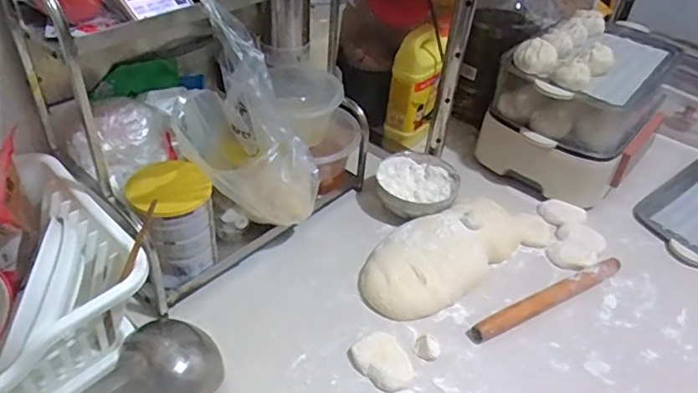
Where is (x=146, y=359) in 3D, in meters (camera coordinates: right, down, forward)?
(-0.223, 0.179, 0.610)

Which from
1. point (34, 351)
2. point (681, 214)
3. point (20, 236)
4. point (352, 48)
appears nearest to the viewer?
point (34, 351)

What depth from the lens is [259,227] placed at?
33.61 inches

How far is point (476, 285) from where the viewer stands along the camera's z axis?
0.822 m

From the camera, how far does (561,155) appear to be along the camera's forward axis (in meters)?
0.931

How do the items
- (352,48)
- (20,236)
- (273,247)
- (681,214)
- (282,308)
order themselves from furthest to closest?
(352,48) → (681,214) → (273,247) → (282,308) → (20,236)

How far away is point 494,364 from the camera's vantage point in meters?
0.713

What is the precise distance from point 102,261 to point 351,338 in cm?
32.3

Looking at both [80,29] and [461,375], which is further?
[461,375]

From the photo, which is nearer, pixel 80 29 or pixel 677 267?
pixel 80 29

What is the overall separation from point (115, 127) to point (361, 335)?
426mm

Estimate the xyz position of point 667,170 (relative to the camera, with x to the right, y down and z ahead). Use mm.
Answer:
(635, -51, 1105)

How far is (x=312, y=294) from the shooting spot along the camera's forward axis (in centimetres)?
80.6

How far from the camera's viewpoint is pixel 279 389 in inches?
26.52

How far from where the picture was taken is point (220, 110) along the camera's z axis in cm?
68.1

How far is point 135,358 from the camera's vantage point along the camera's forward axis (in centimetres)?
61.2

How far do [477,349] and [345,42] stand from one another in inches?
26.19

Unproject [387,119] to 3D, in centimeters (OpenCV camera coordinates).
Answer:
(7.7, -15.2, 109.7)

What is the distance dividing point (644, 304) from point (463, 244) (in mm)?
277

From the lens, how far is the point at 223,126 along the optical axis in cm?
73.6

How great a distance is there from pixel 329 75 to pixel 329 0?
116 millimetres

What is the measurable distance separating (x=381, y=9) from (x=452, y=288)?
20.97 inches

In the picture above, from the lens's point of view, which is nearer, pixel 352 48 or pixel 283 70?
pixel 283 70
